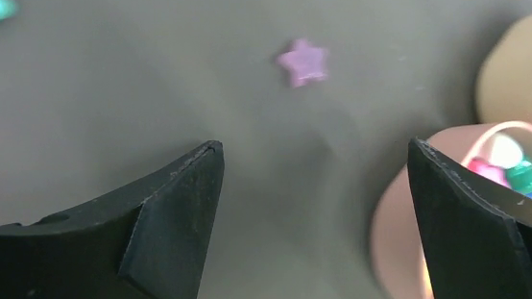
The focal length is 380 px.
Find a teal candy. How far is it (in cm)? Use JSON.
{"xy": [5, 5], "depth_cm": 12.4}
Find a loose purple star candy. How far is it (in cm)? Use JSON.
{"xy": [304, 62], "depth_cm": 17.1}
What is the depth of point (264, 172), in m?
0.16
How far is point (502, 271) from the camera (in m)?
0.07
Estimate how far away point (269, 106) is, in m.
0.16
